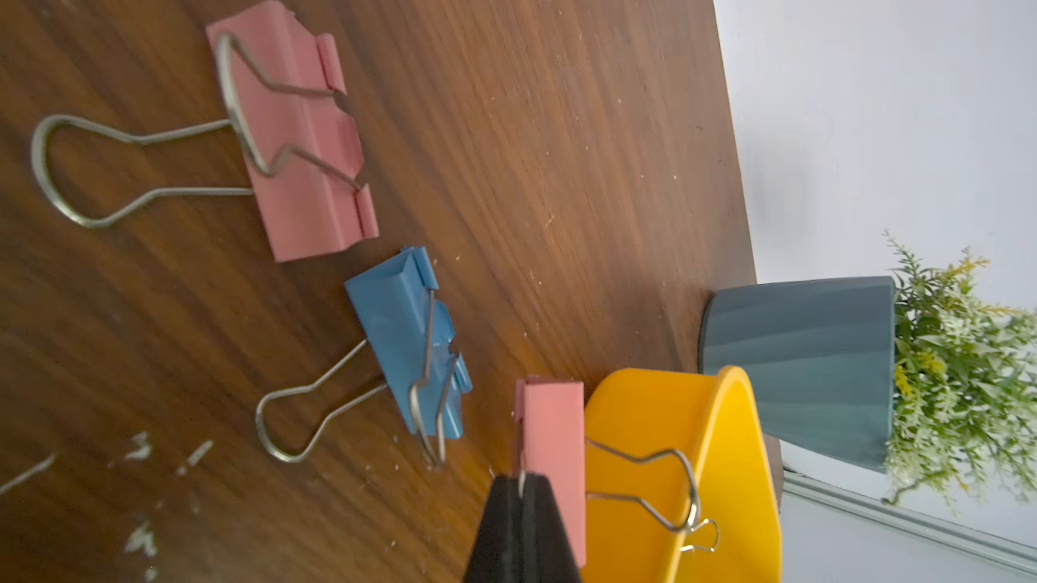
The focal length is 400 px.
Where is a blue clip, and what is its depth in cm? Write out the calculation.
Pixel: (406, 322)
Opposite edges: (382, 262), (458, 438)
Size in pixels = √((458 - 382)² + (438 - 262)²) = 192 px
True size ≈ 5.3 cm
Distance from the camera = focal length · true size / size in pixels = 400 · 5.3 / 192 = 11.0 cm
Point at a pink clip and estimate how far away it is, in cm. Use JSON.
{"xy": [298, 138], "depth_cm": 9.2}
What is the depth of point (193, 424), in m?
0.09
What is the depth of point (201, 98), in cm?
9.2
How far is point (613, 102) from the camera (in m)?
0.23
